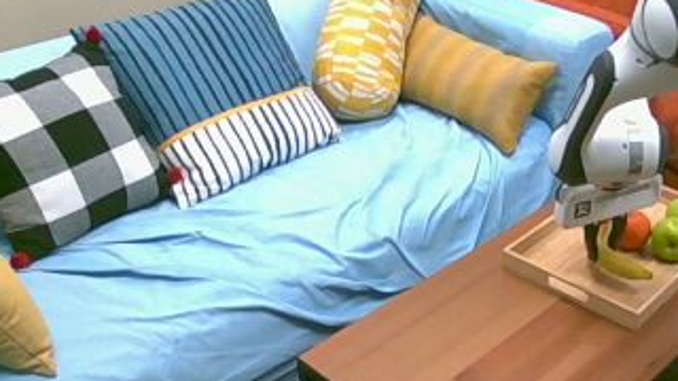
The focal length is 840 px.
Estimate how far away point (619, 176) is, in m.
1.257
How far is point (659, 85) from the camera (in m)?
1.087
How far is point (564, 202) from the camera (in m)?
1.391
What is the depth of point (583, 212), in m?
1.414
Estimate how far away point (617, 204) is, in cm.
143.6
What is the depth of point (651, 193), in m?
1.456
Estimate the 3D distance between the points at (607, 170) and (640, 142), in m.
0.064
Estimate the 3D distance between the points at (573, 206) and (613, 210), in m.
0.087
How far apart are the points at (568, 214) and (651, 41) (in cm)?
40.9
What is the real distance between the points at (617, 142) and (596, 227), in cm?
24.8
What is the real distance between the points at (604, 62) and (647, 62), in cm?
6.7
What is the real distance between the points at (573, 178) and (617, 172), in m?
0.067
